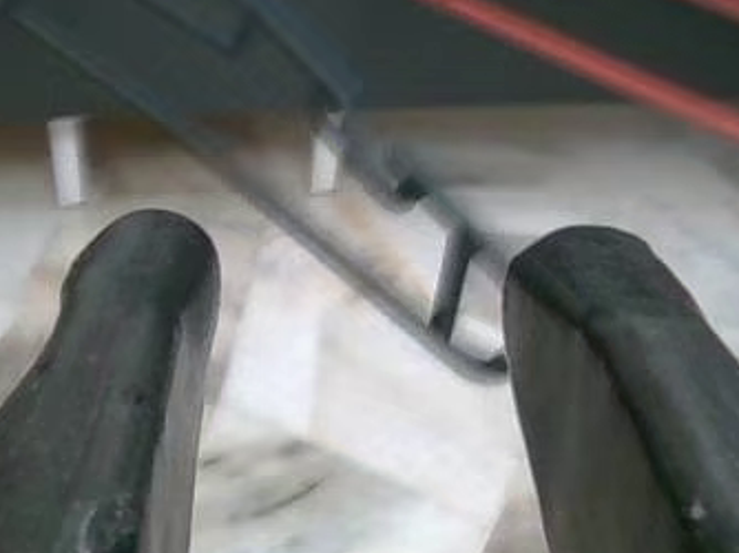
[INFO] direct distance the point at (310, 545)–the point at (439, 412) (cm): 23.7
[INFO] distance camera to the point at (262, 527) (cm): 93.6
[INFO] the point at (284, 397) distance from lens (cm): 106.6
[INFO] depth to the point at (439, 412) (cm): 107.9
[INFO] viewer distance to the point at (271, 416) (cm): 104.1
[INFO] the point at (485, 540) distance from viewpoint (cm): 96.3
